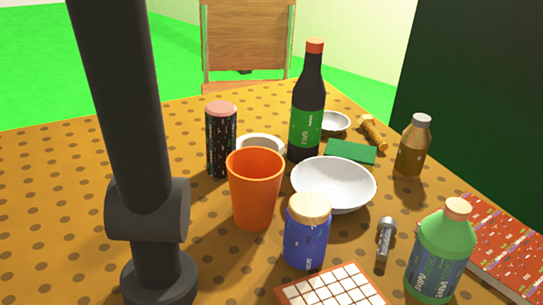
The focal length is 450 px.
depth from camera for the book located at (520, 260)
[A] 37.0 cm [B] 64.1 cm

[B]

The bolt located at (385, 234) — depth?
[A] 66.6 cm [B] 36.1 cm

[A]

Depth estimate for the spot at pixel (119, 245), please.
[A] 43.9 cm [B] 64.7 cm

[B]

In this picture, how far from the camera is the spot at pixel (428, 286)?
[A] 57.5 cm [B] 31.8 cm

[A]

So is the bottle located at (440, 253) further from the camera than 40 cm, would you say?
[A] No [B] Yes

[B]

